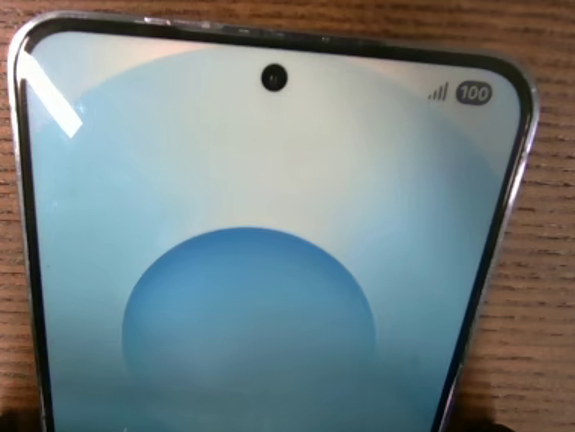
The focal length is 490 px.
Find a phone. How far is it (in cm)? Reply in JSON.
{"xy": [271, 172], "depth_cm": 7.1}
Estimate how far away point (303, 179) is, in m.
0.07
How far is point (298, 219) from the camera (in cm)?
7.4
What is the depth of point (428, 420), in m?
0.09
